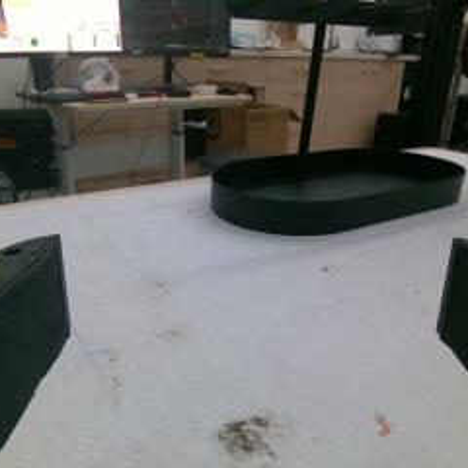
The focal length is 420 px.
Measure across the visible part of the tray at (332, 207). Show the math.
Real size ≈ 26.1 cm
Opposite edges: (211, 203), (463, 178)
Size in pixels = √((463 - 211)² + (203 - 178)²) = 253 px
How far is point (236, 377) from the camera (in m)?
0.200
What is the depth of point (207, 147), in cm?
211.5
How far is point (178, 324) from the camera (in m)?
0.242
